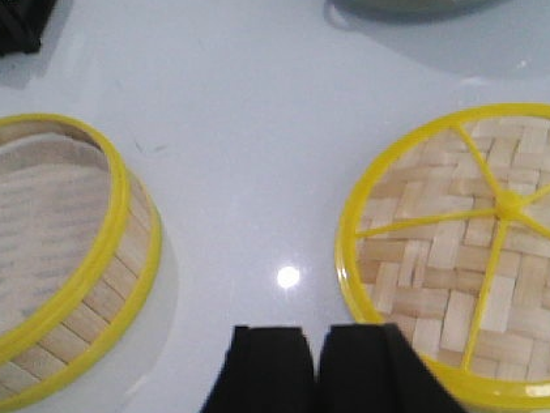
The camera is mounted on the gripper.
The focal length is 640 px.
**Question:** The surface at (450, 361) and the surface at (397, 28): which one is nearer to the camera?
**Answer:** surface at (450, 361)

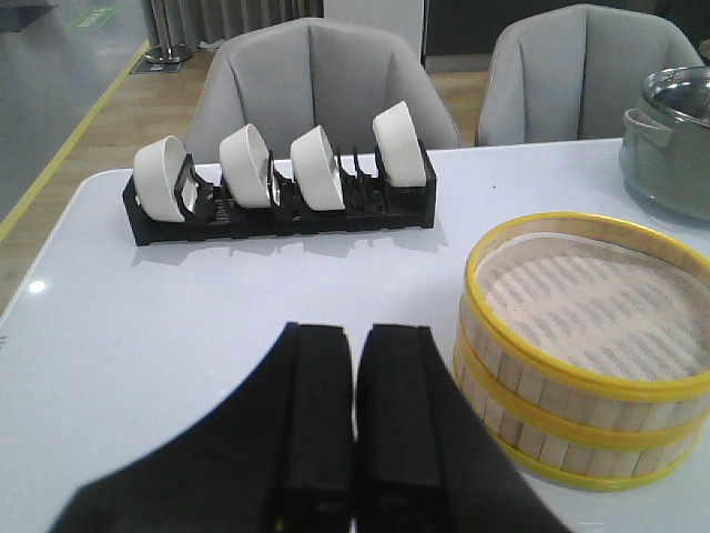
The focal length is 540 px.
**Question:** The surface at (164, 410) and the surface at (374, 212): which one is nearer to the camera?
**Answer:** surface at (164, 410)

